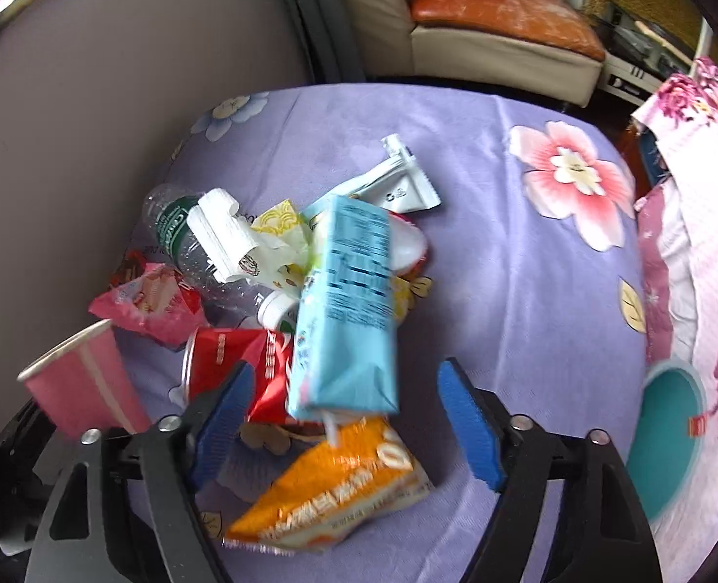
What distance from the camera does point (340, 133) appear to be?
0.290 metres

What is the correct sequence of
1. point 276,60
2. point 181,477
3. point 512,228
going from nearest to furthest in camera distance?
point 181,477 → point 512,228 → point 276,60

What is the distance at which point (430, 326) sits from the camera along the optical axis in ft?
0.718

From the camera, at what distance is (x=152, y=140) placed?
37.7cm

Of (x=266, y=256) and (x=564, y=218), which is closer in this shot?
(x=266, y=256)

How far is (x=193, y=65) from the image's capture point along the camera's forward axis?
40.0 cm

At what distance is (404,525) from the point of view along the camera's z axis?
0.571 ft

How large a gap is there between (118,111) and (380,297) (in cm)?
49.9

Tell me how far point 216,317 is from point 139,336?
0.378ft

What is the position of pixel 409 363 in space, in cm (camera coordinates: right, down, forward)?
(3.8, 5.3, 21.3)

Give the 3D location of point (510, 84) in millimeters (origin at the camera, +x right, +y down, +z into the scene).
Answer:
(511, -675, 713)

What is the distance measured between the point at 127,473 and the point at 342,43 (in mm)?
1029

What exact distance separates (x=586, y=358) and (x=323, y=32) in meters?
0.997

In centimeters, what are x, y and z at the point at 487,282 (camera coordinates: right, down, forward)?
(10.0, -0.7, 21.8)

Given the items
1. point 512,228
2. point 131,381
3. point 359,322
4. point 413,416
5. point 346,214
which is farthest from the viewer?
point 131,381

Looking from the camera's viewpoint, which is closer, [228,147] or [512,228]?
[512,228]

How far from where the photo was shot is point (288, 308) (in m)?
0.174

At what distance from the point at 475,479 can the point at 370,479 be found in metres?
0.098

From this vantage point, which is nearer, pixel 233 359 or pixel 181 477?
pixel 181 477

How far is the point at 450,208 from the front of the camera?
0.798 feet

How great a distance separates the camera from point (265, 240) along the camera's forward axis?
0.525ft

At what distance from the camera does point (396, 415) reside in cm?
20.3

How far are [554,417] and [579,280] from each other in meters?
0.112
